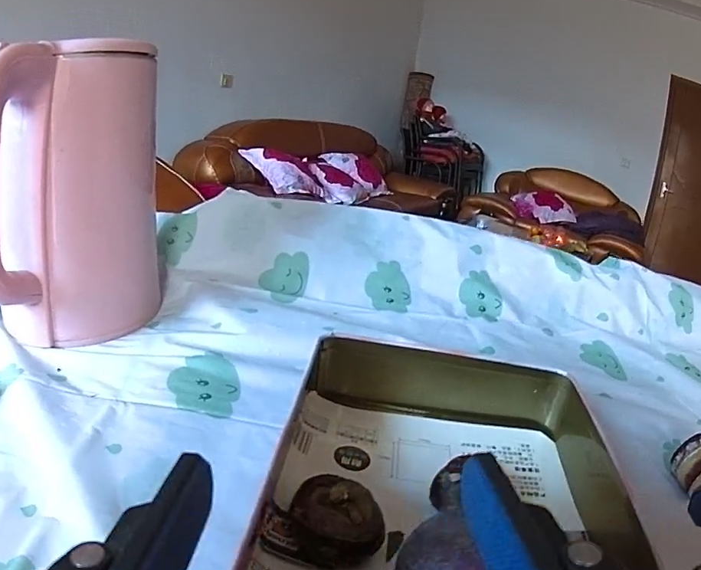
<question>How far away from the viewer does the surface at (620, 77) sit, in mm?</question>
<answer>The depth is 3599 mm.</answer>
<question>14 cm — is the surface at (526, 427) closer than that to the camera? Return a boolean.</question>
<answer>False</answer>
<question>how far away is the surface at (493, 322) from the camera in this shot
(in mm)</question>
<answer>I'd say 425 mm.</answer>
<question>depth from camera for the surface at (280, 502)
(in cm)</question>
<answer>Estimated at 18.5 cm.</answer>
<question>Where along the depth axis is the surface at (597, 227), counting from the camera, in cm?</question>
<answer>333.8 cm or so.</answer>
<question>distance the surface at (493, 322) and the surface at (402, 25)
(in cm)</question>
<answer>Around 466.6 cm, point to point.</answer>
